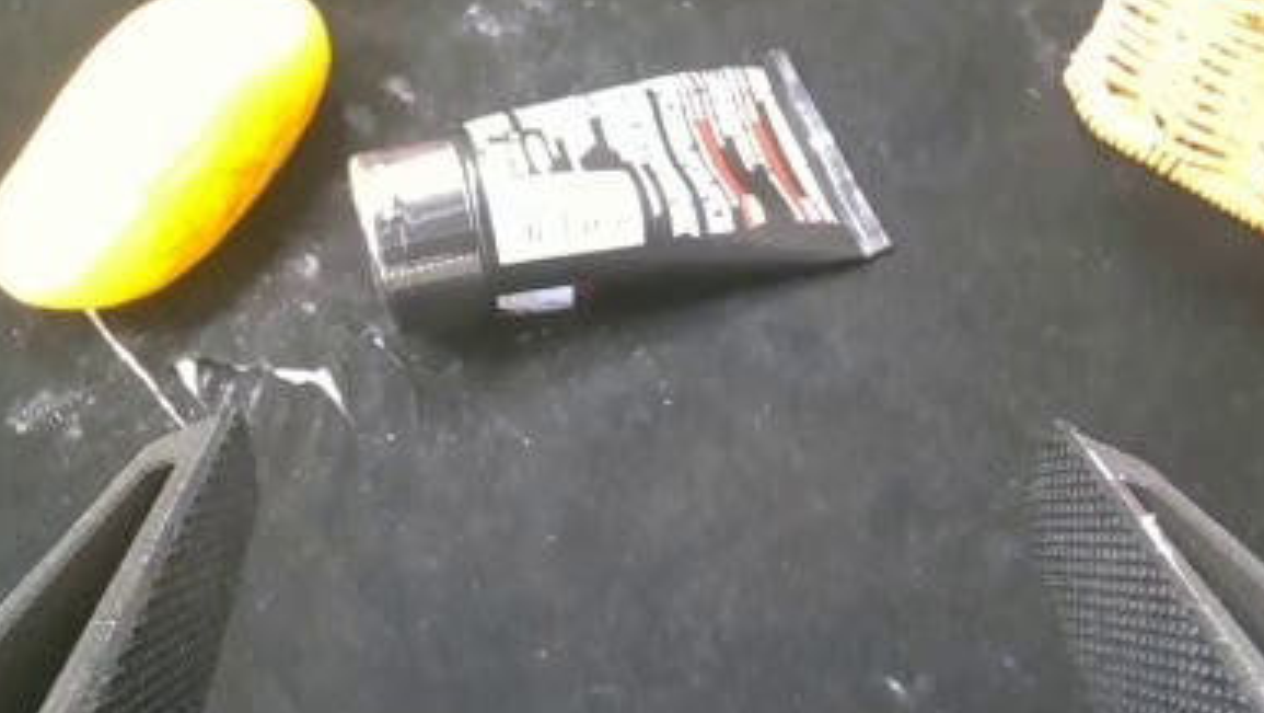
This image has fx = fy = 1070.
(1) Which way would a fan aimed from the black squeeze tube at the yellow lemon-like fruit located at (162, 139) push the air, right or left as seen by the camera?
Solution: Left.
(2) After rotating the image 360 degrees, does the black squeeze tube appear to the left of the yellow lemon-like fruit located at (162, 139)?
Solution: No.
